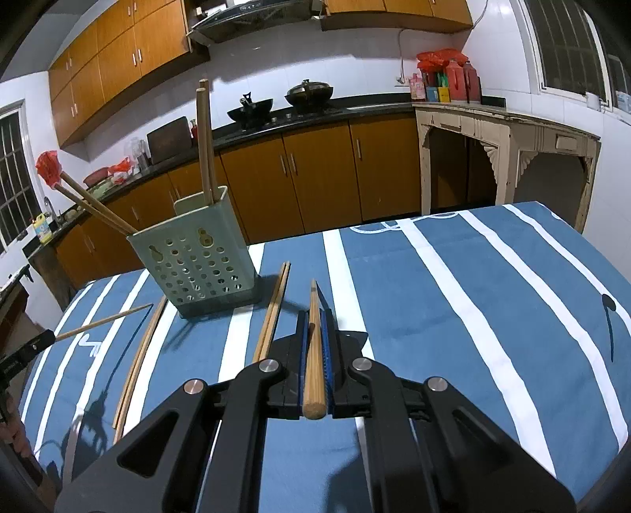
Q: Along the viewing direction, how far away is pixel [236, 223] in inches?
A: 11.1 in
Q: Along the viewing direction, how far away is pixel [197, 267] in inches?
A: 10.7 in
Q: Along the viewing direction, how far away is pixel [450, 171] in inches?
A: 54.9 in
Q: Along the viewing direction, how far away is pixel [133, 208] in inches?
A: 55.1 in
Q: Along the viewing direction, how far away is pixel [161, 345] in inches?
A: 10.8 in
